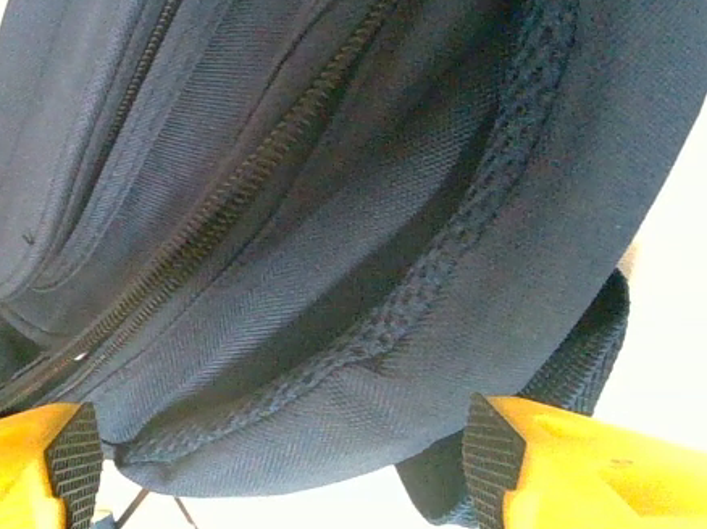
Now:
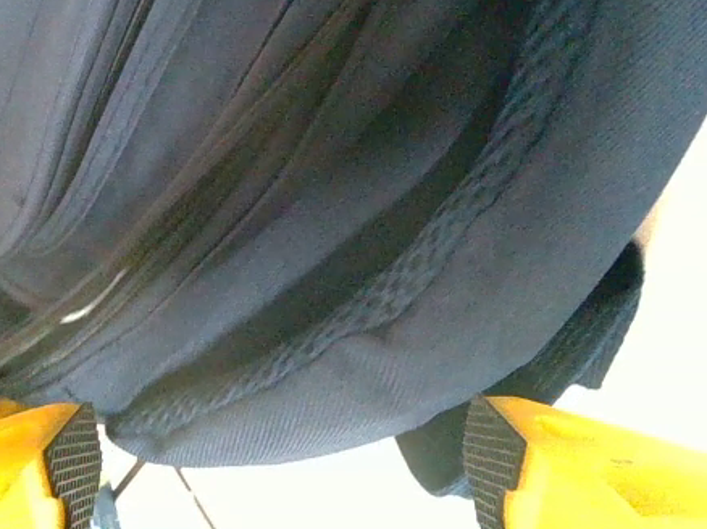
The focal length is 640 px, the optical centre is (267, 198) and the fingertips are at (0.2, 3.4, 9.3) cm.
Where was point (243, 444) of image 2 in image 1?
[246, 472]
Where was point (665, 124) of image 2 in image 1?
[639, 165]
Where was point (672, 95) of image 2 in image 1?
[643, 139]
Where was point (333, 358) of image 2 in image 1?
[331, 387]
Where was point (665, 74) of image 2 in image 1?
[635, 120]
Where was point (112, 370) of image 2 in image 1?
[119, 398]
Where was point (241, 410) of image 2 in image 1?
[244, 438]
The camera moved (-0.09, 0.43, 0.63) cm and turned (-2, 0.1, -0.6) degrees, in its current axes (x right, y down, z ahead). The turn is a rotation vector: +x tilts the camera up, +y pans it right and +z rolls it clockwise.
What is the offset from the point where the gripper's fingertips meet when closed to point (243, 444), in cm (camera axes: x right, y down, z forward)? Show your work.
Match in image 1: (246, 472)
Lens distortion: small
With the camera's turn undone = (246, 472) rotated by (2, -0.1, 0.6) degrees = (242, 446)
Shift in y = 446 − 444 = 2 px, too small to triangulate
Depth ≈ 13.3 cm
Right of the camera = (x − centre x) × depth / focal length = (243 − 267) × 13.3 / 640 = -0.5 cm
Down from the camera = (y − centre y) × depth / focal length = (444 − 198) × 13.3 / 640 = 5.1 cm
From the fingertips = (right, down, depth) − fingertips = (-0.5, 5.1, 13.3) − (0.2, 3.4, 9.3) = (-0.7, 1.7, 4.0) cm
Would the fingertips close on that exact spot? no
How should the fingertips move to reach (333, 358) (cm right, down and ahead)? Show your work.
Match in image 1: (331, 387)
Lens distortion: too large to triangulate
Depth ≈ 11.8 cm
Right of the camera = (x − centre x) × depth / focal length = (333 − 267) × 11.8 / 640 = 1.2 cm
Down from the camera = (y − centre y) × depth / focal length = (358 − 198) × 11.8 / 640 = 3.0 cm
From the fingertips = (right, down, depth) − fingertips = (1.2, 3.0, 11.8) − (0.2, 3.4, 9.3) = (1.0, -0.4, 2.5) cm
Would the fingertips close on that exact spot? no
